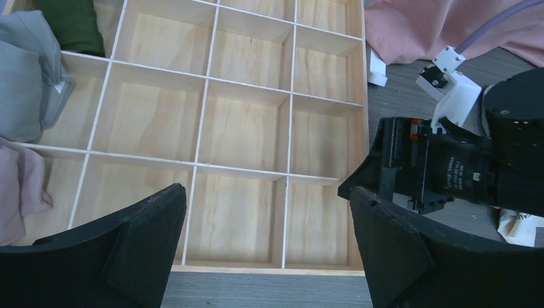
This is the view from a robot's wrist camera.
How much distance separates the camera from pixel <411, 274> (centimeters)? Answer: 8.4 centimeters.
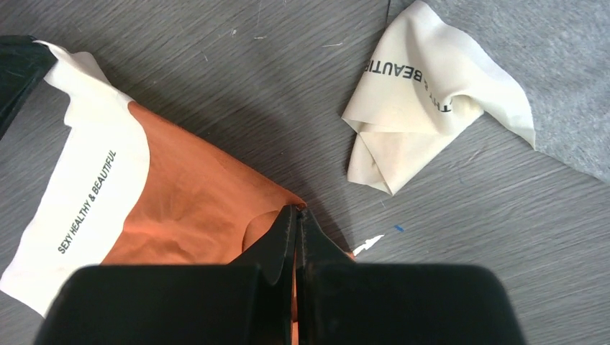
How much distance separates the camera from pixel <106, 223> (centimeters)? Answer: 25.6 centimeters.
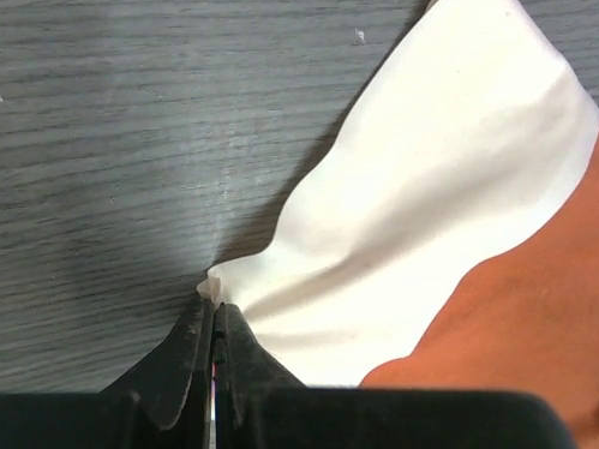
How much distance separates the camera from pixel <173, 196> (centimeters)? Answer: 13.5 centimeters.
